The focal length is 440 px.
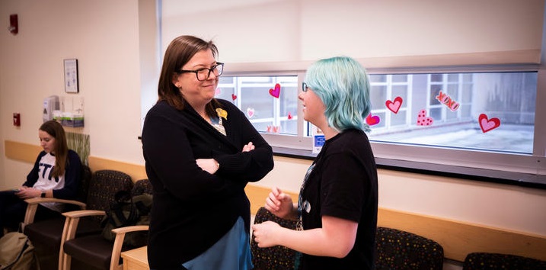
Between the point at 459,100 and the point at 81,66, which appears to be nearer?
the point at 459,100

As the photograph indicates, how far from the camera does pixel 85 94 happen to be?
443 cm

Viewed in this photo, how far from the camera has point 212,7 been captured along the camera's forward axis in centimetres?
348

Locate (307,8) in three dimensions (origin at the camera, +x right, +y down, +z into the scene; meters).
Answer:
(0.23, -0.83, 2.91)

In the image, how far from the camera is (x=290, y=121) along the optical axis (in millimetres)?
3188

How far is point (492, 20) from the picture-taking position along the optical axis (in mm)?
2215

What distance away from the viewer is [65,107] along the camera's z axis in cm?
469

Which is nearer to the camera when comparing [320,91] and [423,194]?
[320,91]

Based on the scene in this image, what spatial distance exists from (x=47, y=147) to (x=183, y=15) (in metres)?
1.76

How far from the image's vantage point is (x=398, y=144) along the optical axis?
8.52 feet

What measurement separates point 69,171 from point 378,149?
283 cm

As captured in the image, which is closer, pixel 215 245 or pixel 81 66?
pixel 215 245

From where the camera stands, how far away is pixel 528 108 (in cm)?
221

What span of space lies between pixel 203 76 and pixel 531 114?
1623 mm

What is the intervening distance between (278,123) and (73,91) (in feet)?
8.10

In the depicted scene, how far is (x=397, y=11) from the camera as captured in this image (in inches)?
99.2

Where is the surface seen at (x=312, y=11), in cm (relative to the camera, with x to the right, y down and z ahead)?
(26, -81, 289)

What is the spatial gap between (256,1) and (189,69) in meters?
1.60

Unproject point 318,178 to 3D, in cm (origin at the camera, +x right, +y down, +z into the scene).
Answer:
(14, 13, 133)

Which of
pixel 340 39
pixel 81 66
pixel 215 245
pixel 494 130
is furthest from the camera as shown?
pixel 81 66

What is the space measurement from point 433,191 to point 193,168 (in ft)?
4.28

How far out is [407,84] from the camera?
258cm

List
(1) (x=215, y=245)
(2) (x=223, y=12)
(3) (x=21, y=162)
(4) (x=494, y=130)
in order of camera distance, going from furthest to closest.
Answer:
(3) (x=21, y=162) > (2) (x=223, y=12) > (4) (x=494, y=130) > (1) (x=215, y=245)
